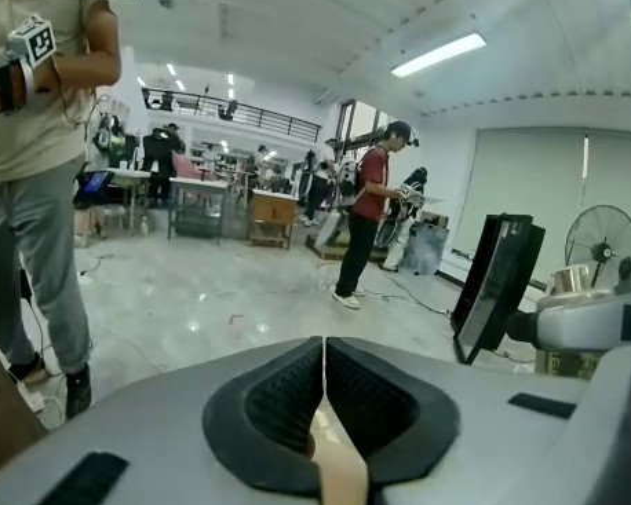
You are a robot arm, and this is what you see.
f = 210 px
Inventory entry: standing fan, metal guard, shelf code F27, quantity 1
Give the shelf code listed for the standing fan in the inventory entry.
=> Shelf code F27
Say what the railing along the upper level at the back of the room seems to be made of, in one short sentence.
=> The railing seems to be made of dark metal.
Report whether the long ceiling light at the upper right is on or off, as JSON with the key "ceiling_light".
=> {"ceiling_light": "on"}
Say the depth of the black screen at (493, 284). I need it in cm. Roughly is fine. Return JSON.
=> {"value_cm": 107}
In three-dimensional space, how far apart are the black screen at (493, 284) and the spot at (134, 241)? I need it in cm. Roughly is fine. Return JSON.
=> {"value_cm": 336}
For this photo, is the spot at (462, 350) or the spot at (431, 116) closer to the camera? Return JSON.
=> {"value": "spot at (462, 350)"}
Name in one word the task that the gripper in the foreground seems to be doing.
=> Gripping
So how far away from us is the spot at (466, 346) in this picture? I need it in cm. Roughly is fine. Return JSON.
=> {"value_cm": 121}
